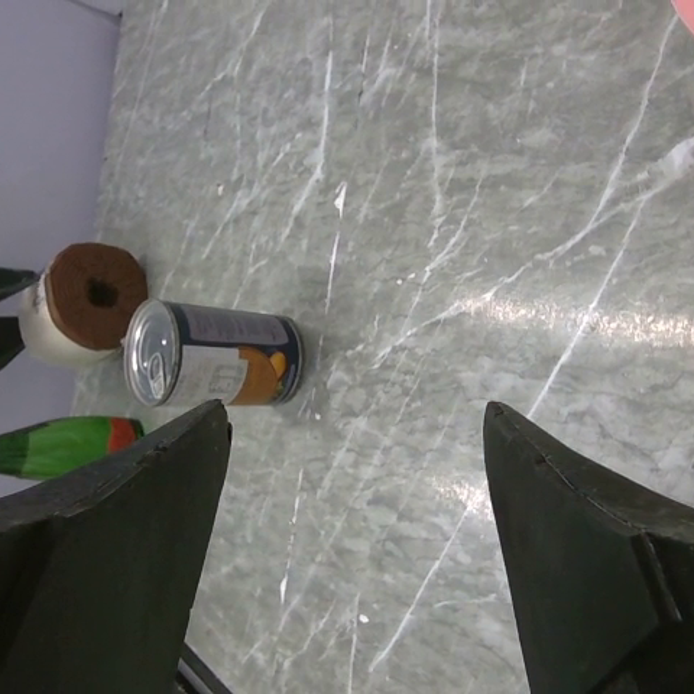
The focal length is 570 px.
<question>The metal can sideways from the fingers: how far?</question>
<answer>11.4 centimetres left</answer>
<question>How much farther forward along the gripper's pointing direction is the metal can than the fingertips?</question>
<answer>approx. 14.8 centimetres</answer>
